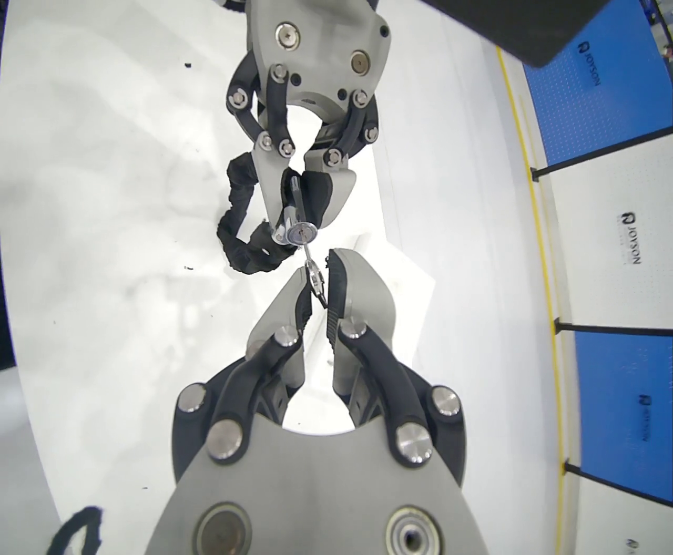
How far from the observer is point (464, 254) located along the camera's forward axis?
1681 mm

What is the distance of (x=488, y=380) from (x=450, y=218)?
1172 millimetres

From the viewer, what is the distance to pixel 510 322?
6.214ft

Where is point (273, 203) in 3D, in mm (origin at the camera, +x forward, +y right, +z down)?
(154, -33, -39)

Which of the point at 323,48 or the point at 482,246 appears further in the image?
the point at 482,246

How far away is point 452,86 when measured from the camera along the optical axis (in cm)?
180.0

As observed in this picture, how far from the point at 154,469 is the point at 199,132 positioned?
499mm

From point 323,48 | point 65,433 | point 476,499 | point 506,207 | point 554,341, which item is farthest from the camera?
point 554,341

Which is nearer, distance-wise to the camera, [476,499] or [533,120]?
[476,499]

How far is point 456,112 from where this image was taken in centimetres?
178.9

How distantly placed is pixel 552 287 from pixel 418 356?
76.69 inches

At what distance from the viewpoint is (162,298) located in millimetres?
350

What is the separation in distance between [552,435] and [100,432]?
10.977 feet

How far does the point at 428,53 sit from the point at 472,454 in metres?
2.788

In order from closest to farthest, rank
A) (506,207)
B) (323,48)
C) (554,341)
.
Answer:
(323,48) < (506,207) < (554,341)

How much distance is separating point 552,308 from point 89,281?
3.230m

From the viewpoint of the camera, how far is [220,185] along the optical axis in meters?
0.397

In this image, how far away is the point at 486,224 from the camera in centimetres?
184.6

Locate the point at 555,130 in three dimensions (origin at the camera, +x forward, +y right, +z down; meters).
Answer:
(2.145, 2.153, -1.280)

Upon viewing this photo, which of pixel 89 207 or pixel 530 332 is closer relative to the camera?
pixel 89 207

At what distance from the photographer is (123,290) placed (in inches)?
12.95

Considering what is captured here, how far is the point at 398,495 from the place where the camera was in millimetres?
50

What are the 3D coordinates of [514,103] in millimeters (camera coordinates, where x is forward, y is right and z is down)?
(2263, 1835, -1590)
